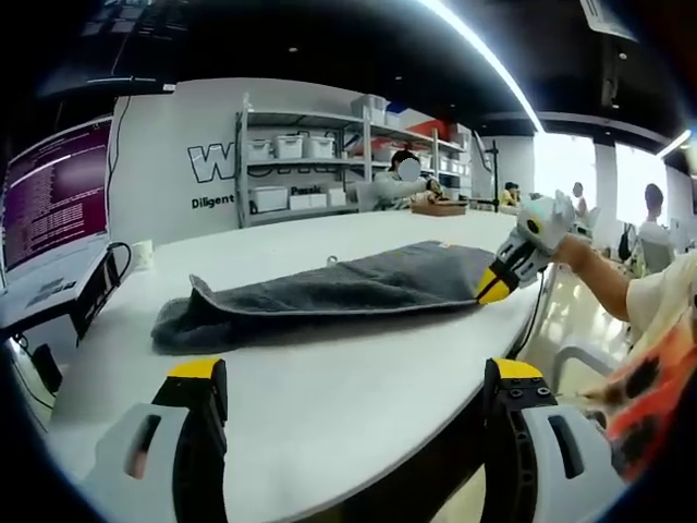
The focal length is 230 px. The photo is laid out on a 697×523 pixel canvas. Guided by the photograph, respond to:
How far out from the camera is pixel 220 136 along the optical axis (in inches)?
81.96

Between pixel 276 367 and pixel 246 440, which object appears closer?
pixel 246 440

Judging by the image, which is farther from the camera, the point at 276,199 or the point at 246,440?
the point at 276,199

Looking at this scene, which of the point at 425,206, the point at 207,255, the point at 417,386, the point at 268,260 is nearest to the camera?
the point at 417,386

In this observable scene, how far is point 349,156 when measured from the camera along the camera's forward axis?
3.107m

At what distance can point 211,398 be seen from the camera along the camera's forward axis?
0.216 ft

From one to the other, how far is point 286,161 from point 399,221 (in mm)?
1554

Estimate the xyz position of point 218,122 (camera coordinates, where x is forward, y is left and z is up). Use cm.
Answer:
(201.0, 158.2, 163.2)

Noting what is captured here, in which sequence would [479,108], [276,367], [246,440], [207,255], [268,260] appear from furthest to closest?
[479,108] → [207,255] → [268,260] → [276,367] → [246,440]

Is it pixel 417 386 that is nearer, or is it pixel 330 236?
pixel 417 386

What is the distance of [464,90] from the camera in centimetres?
285.8

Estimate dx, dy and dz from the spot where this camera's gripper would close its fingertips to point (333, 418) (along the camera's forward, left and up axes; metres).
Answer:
(0.026, 0.012, -0.072)

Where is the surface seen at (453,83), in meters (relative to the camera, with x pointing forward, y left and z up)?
(2.652, -1.633, 2.893)

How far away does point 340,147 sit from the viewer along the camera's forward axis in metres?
3.050

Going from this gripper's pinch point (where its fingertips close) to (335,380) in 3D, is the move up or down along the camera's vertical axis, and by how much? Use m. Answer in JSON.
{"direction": "down", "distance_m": 0.059}

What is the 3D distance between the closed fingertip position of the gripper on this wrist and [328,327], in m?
0.158

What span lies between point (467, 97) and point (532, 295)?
453.0 cm

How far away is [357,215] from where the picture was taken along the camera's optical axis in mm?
1348

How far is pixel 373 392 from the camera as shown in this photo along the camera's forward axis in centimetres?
17.7

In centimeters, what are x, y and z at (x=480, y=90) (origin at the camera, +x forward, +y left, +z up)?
(274.9, -223.9, 298.7)

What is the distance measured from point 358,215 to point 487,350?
3.944ft

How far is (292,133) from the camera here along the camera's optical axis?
2577 mm

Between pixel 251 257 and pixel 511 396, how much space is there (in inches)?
24.12

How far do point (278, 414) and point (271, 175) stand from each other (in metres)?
2.885

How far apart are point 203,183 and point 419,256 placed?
8.509ft

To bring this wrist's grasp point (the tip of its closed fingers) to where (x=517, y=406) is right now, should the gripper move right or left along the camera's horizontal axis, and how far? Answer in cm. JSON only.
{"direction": "right", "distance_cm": 6.4}

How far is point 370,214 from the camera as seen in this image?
4.512ft
